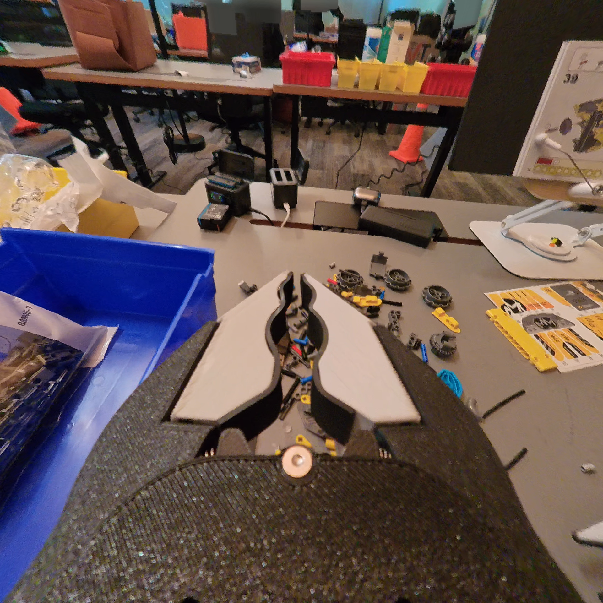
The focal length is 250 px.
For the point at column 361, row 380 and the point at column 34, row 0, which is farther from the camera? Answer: the point at column 34, row 0
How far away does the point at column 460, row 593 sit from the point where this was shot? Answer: 4 centimetres
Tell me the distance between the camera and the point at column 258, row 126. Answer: 329 centimetres
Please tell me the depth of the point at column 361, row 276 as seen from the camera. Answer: 36 centimetres
